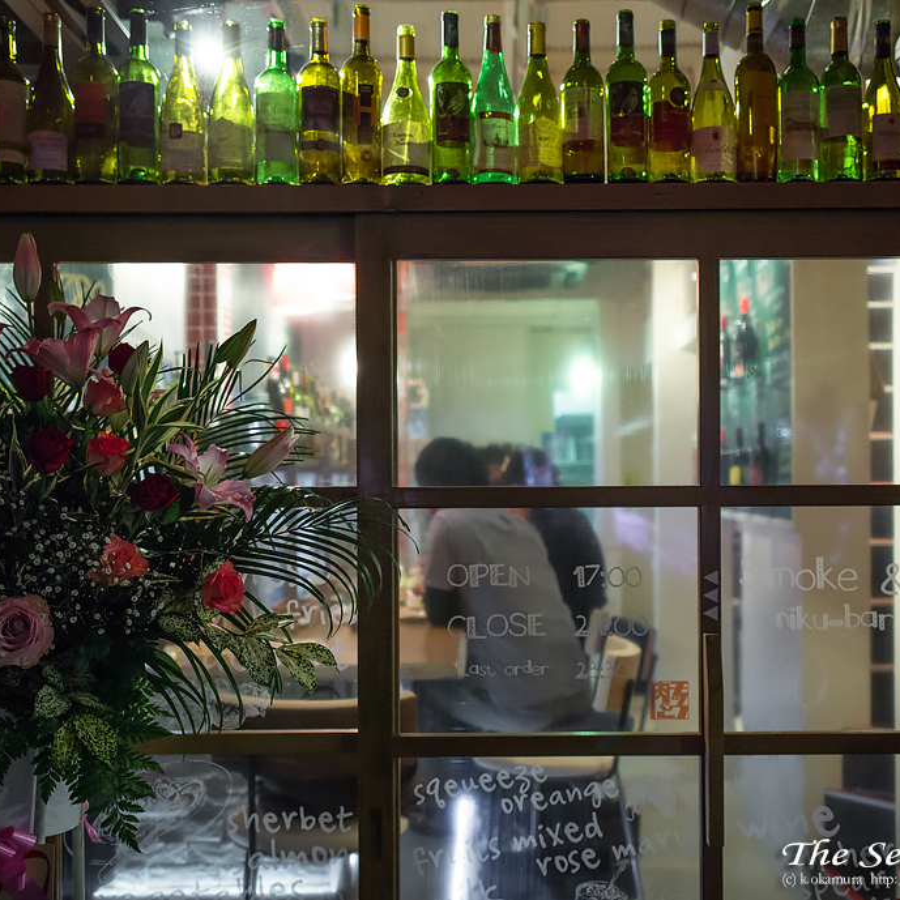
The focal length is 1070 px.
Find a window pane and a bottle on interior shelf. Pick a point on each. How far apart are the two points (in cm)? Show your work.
Window pane: pixel (875, 618), depth ≈ 187.1 cm
Bottle on interior shelf: pixel (140, 109), depth ≈ 181.4 cm
Offset in the image plane ≈ 154.2 cm
Depth offset = 187.1 - 181.4 = 5.7 cm
Straight-line distance = √(offset in the image plane² + depth offset²) = √(154.2² + 5.7²) = 154.3 cm
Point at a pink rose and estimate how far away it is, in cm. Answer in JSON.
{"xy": [13, 632], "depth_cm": 132.7}
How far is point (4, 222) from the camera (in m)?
1.849
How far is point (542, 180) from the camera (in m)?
1.852
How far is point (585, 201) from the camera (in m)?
1.823
